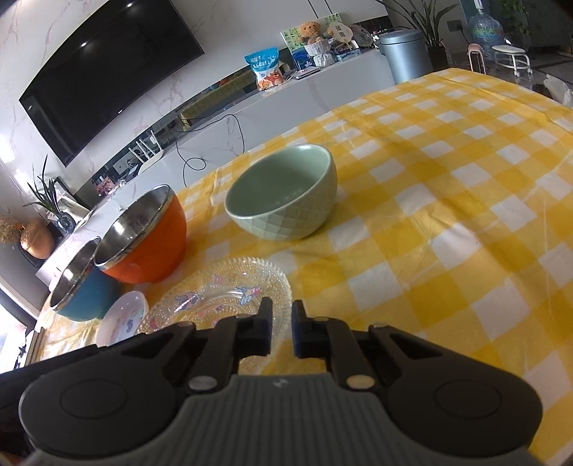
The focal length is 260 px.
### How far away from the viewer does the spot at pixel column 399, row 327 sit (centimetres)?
14.4 cm

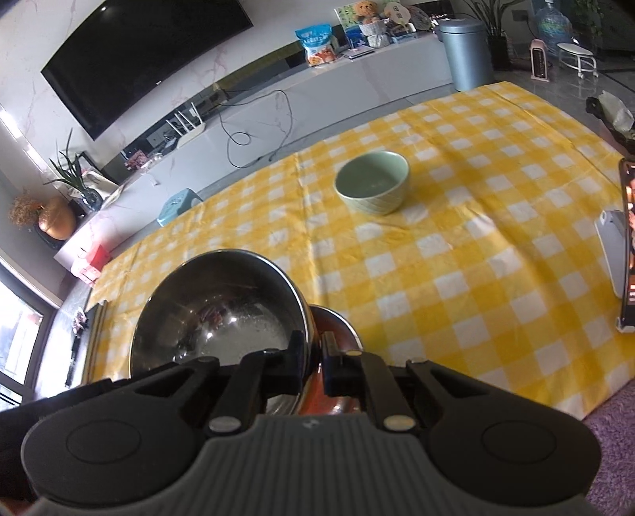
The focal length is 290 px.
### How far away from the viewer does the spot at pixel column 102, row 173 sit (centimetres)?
169.8 cm

